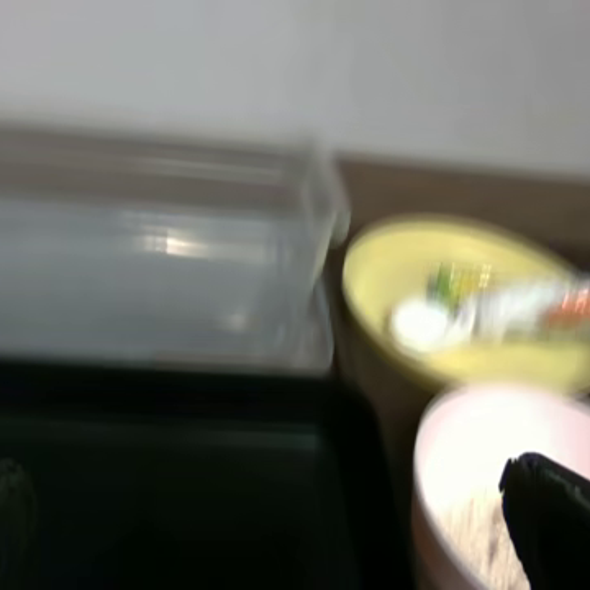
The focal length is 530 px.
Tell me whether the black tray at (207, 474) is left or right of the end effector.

Pretty sure it's left.

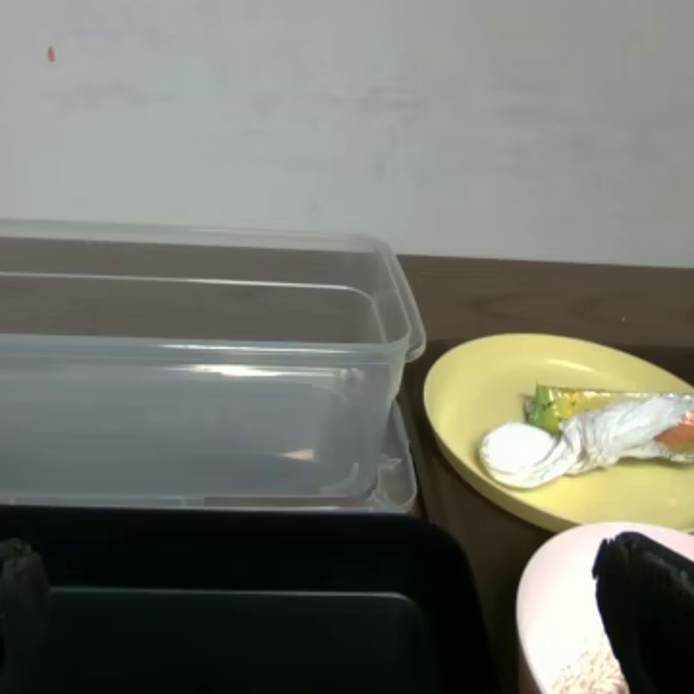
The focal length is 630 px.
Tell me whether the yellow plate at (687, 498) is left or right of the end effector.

Pretty sure it's right.

